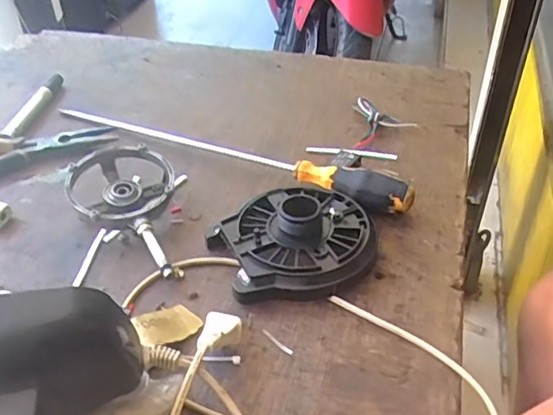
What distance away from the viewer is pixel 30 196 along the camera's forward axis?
523mm

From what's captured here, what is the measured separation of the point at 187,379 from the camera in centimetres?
32.9

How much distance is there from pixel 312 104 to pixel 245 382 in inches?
14.87

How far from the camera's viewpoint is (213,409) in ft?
1.138

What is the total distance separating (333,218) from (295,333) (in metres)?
0.104

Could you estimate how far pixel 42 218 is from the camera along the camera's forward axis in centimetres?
49.6

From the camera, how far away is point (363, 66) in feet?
2.289

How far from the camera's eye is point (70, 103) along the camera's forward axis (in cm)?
65.1

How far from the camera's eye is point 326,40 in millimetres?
1743

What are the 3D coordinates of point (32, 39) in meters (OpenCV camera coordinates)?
(-0.350, -0.240, 0.802)

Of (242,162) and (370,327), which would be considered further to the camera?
(242,162)

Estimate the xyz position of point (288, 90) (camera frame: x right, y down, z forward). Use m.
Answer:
(0.015, -0.144, 0.690)

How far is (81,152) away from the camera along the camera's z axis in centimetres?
57.3

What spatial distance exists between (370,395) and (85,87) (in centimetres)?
51.0

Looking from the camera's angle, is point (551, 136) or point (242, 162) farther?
point (551, 136)

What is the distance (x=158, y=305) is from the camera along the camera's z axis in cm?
41.4

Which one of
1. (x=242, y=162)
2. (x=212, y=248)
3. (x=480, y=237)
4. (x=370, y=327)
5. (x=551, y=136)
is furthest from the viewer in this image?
(x=480, y=237)

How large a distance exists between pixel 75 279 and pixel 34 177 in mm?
159

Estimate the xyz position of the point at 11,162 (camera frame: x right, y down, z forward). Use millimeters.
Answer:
(-256, -43, 541)

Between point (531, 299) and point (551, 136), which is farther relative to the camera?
point (551, 136)

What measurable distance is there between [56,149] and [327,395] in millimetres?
373

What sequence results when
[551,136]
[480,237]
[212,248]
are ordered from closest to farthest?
[212,248] < [551,136] < [480,237]
